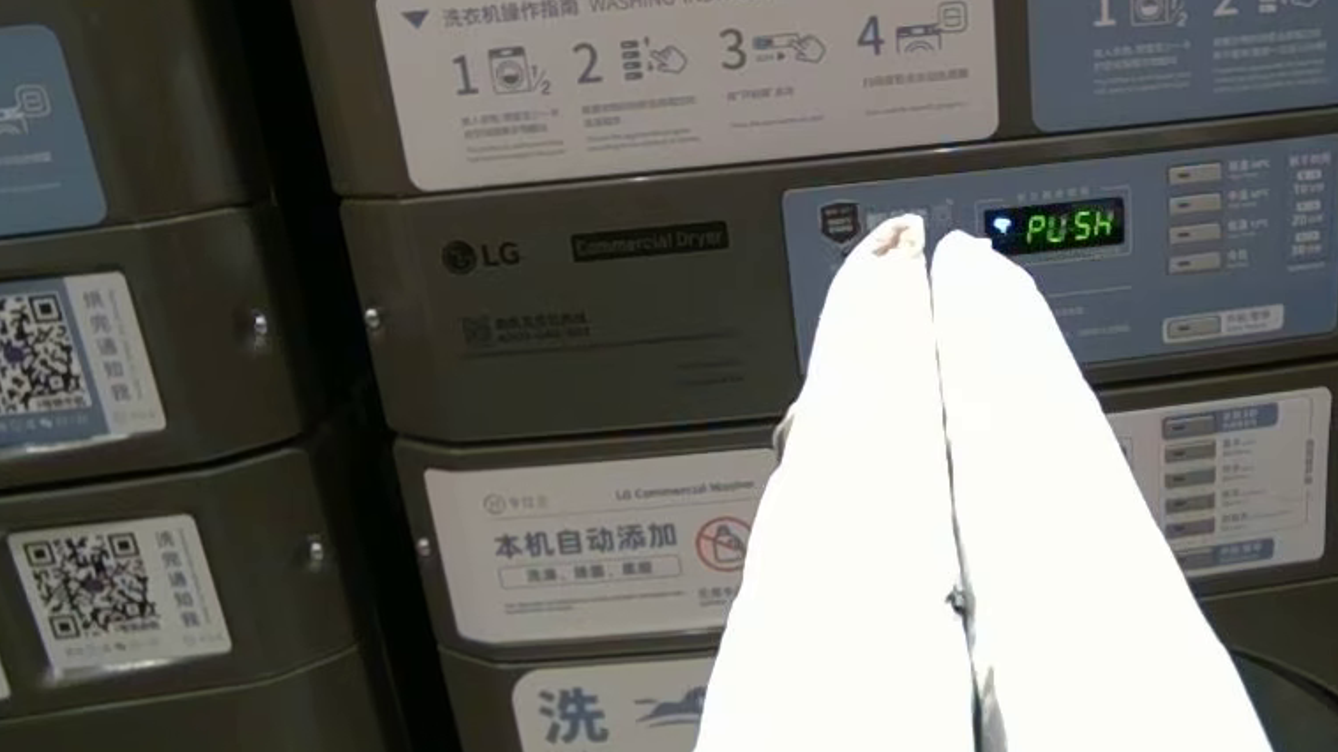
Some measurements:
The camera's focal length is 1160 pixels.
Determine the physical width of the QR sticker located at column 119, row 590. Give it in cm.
About 9.3 centimetres

